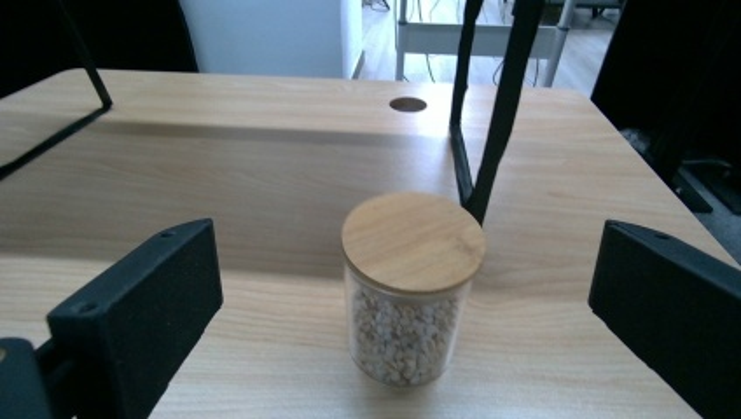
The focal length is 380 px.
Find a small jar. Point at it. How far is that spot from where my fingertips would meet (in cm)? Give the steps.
Where the fingertips would meet: pixel (399, 232), depth ≈ 11.2 cm
Small jar: pixel (411, 292), depth ≈ 13.9 cm
Ahead = object depth - fingertip depth = 13.9 - 11.2 = 2.7 cm
Right of the fingertips ≈ 0.6 cm
Down from the fingertips ≈ 2.4 cm
Total distance = √(ahead² + right² + down²) = √(2.7² + 0.6² + 2.4²) = 3.7 cm
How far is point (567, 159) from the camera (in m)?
0.360
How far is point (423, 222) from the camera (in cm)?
16.1
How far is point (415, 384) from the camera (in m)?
0.192
